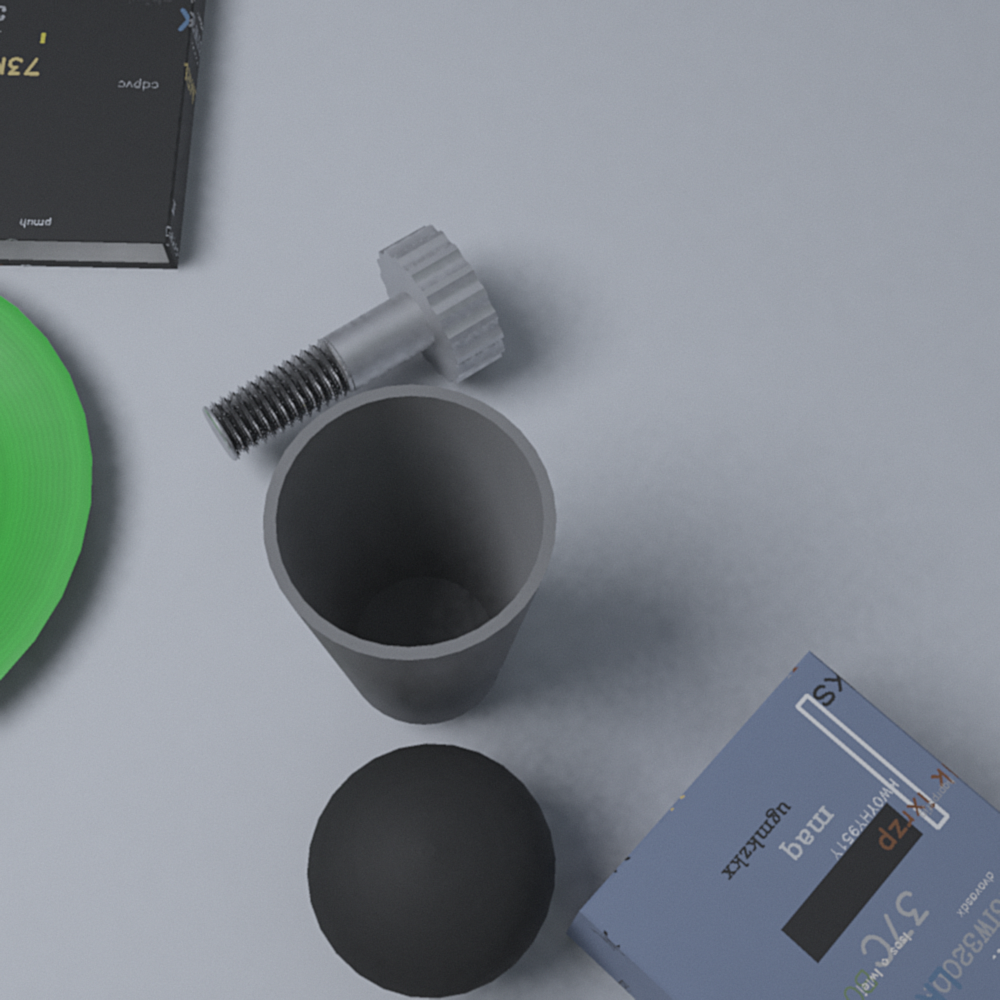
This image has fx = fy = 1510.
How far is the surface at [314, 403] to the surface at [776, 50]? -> Estimated: 22.1 centimeters.
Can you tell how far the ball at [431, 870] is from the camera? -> Somewhere near 37.5 centimeters.
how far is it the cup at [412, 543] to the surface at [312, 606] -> Roughly 6.6 centimeters.
